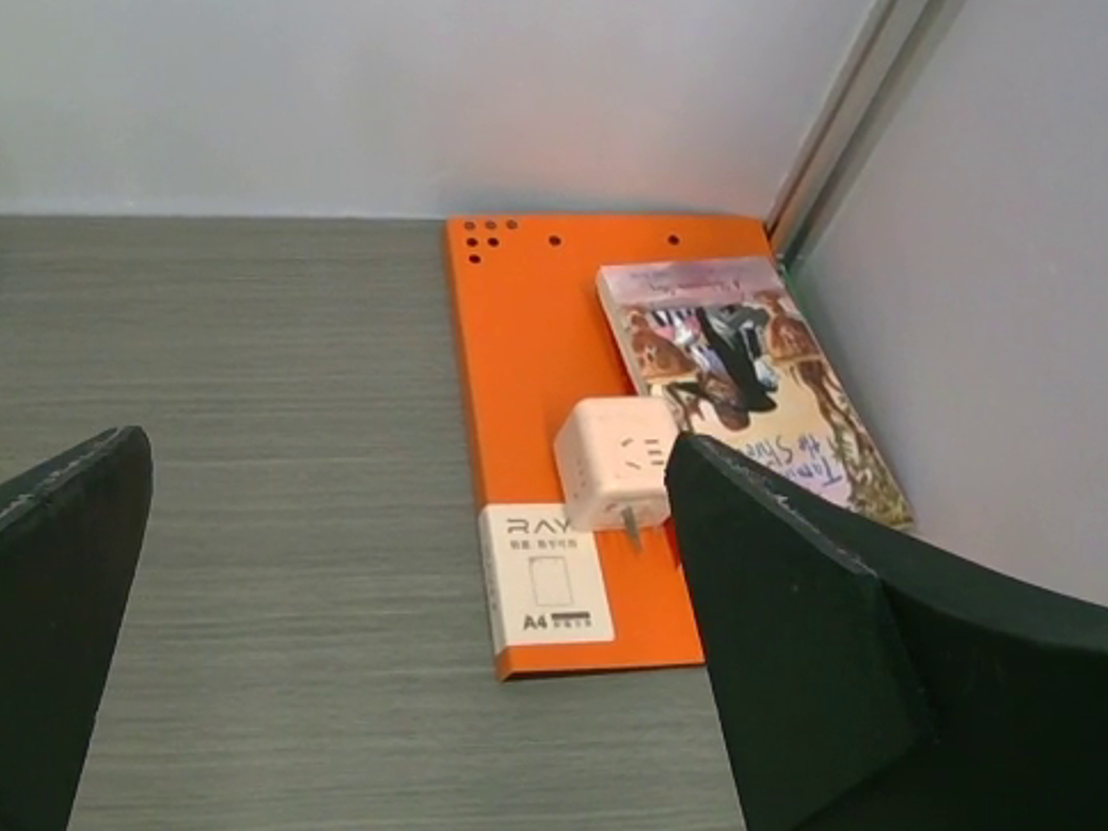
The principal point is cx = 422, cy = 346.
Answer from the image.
Operator: Along the camera axes (x right, y down, z forward), how far is the white printed label from the camera in each direction? Give signed values in centimeters.
Robot: (6.6, 12.2, 48.7)
Operator: In centimeters, what is the displacement from the camera's optical center to the white cube-shaped plug adapter? Use the axes x right, y down, z forward.
Robot: (10.2, 5.0, 47.7)
Operator: so where's the orange folder relative to the camera? x, y, z please, in centimeters, axes x right, y down, z forward.
Robot: (7.4, 0.5, 57.1)
Operator: Tell me the coordinates of the illustrated paper booklet in the camera's frame of reference, where the axes are x right, y down, z forward, in centimeters.
Robot: (18.4, -0.6, 55.9)
